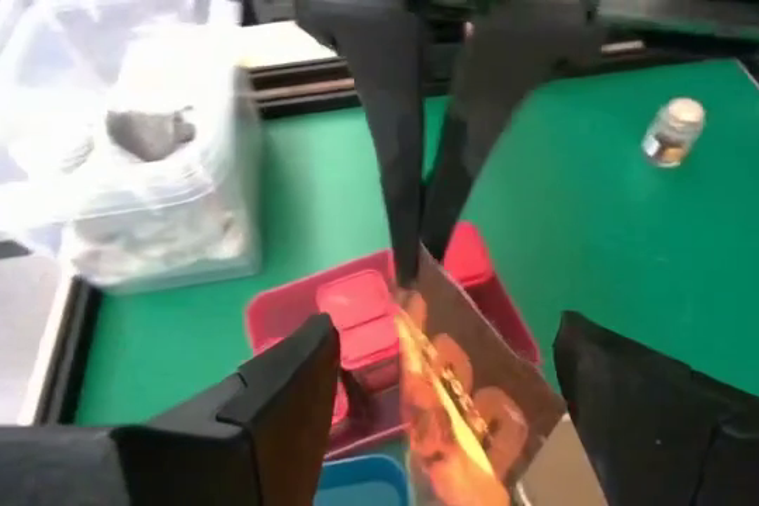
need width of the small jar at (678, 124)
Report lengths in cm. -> ~4 cm.
